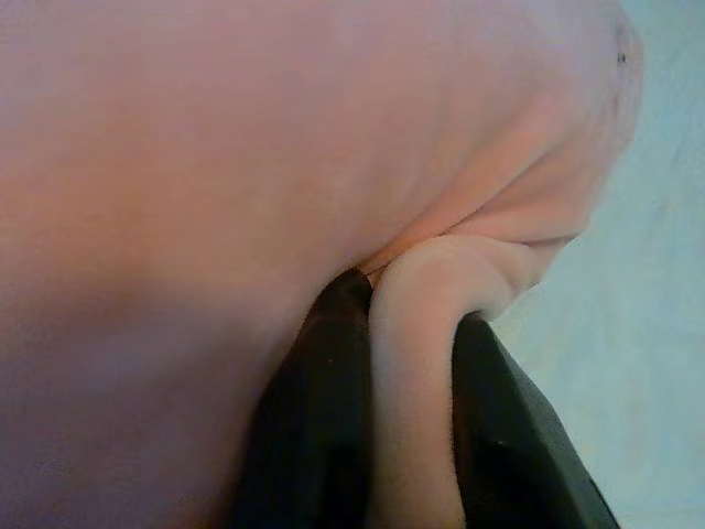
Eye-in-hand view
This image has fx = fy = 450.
Query: For this image, determine the depth of the spot at x=475, y=182. Round it. Write numbers in words.
Result: Four inches.
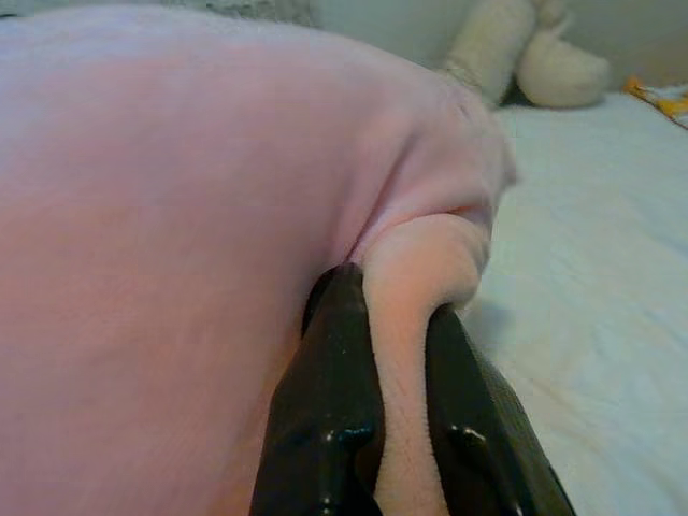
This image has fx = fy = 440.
Query: For this image, determine the depth of the spot at x=223, y=255. Round it. Write numbers in words.
Result: Three inches.
